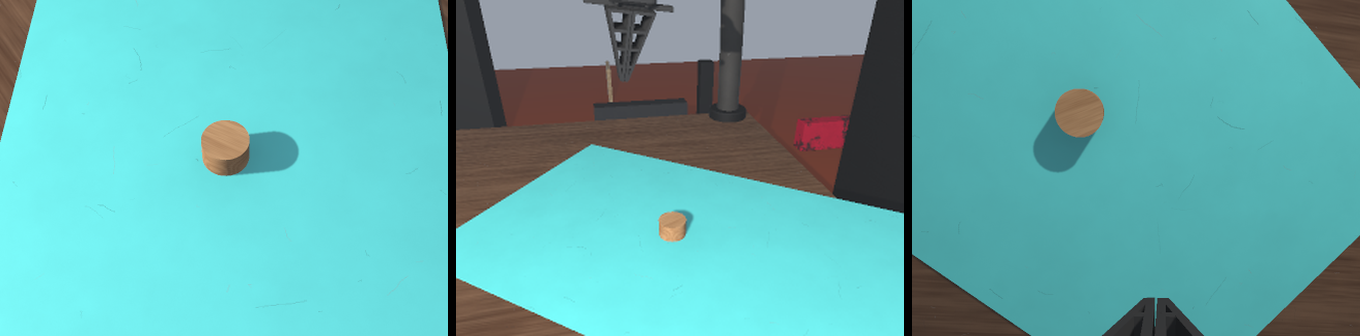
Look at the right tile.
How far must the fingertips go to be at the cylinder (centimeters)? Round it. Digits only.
20
